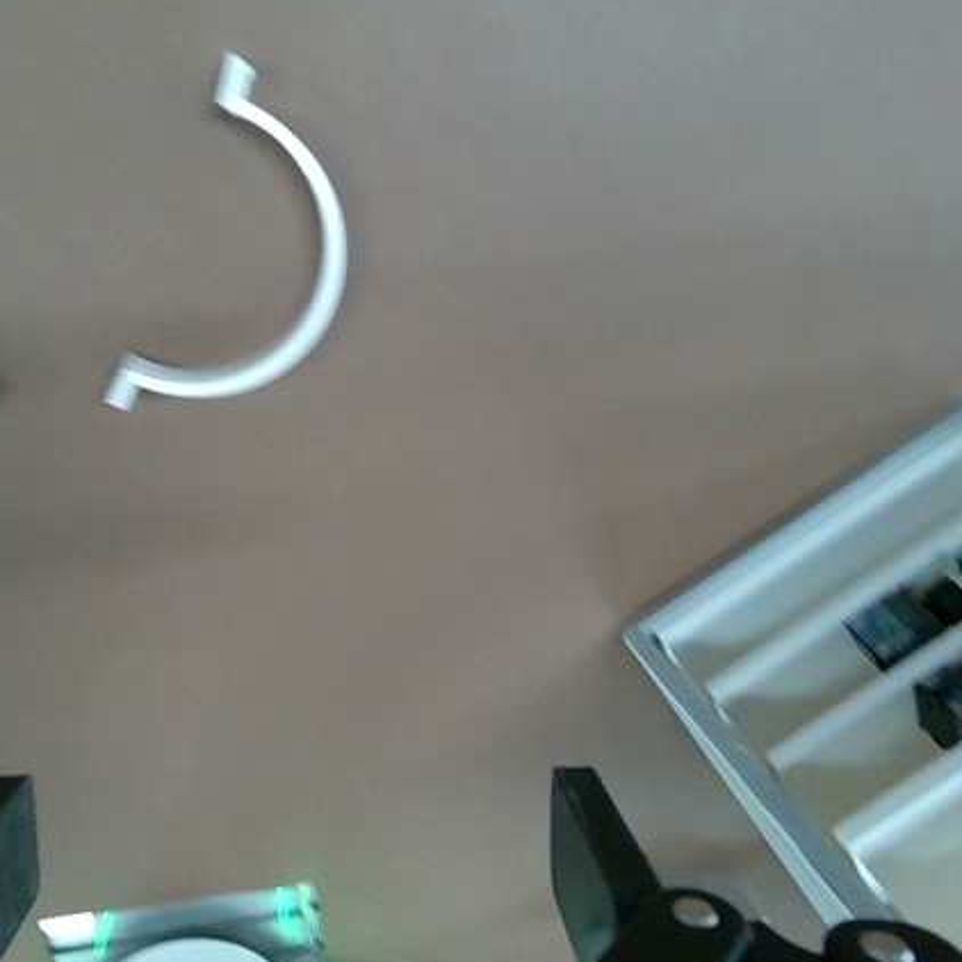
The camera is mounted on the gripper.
### Which direction, left or right, aligns the end effector with the white curved strip?
left

### Is the gripper going to be short of the white curved strip even after moving 800mm in the direction it points?
no

### Tell me the up/down offset of the white curved strip relative to the end effector's line of sight in the wrist image. Give it in millimetres.
up 80mm

